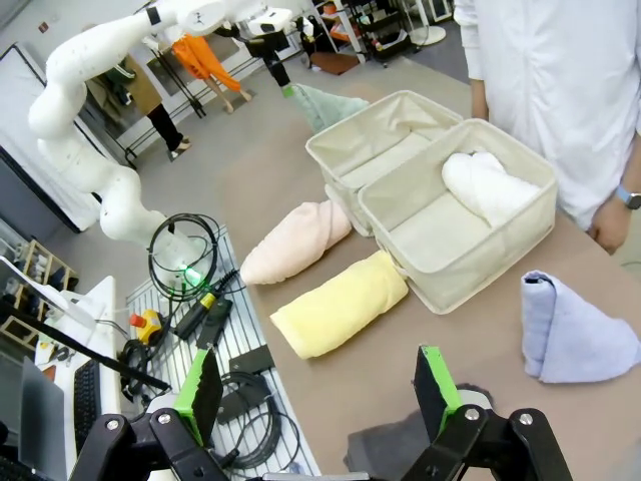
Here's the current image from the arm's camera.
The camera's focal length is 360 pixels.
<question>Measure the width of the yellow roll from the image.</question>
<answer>About 9.6 centimeters</answer>
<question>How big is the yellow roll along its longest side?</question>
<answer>About 20.8 centimeters</answer>
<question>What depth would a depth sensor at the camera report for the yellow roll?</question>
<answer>About 57.4 centimeters</answer>
